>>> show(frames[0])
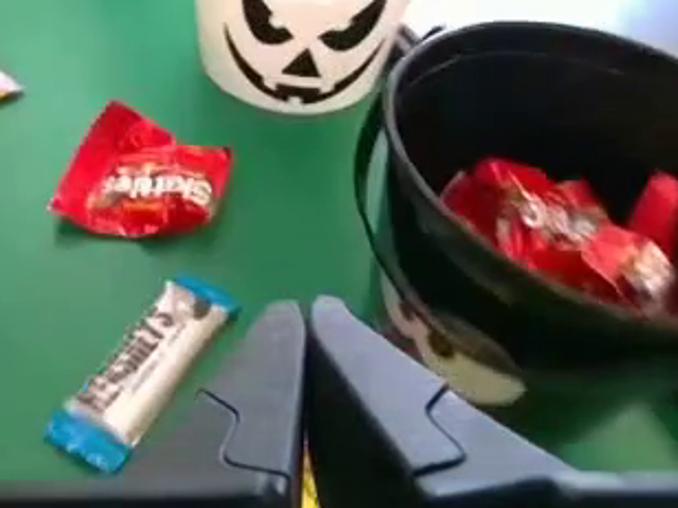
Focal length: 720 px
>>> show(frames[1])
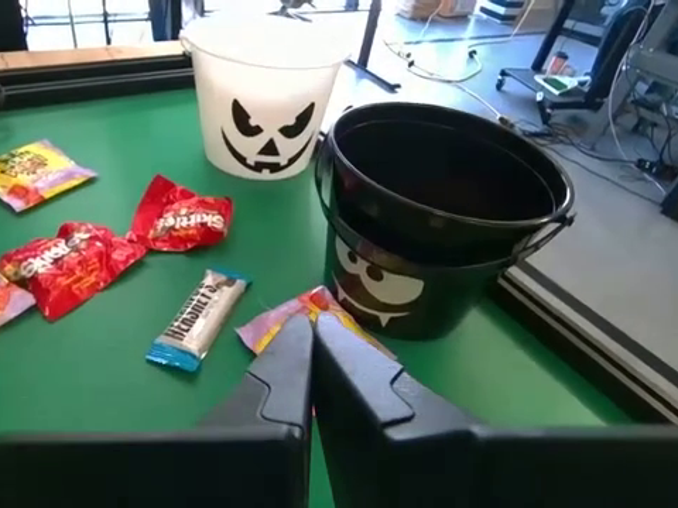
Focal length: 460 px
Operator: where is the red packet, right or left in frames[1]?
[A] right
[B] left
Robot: B
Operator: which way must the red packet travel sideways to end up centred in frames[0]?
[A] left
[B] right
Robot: B
